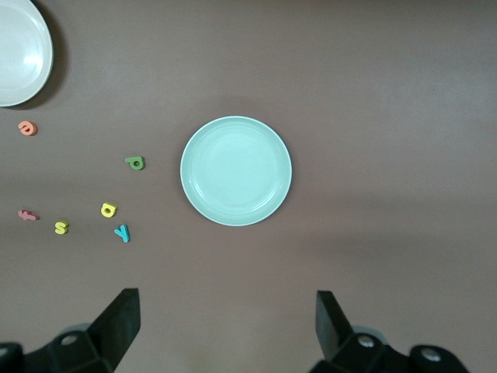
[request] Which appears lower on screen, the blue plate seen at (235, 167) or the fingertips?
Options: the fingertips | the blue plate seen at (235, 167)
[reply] the fingertips
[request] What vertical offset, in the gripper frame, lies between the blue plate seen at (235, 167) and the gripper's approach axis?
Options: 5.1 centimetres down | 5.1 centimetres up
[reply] 5.1 centimetres up
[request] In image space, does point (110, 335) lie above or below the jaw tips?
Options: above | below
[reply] below
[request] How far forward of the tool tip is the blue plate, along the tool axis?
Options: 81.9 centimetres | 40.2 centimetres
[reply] 40.2 centimetres
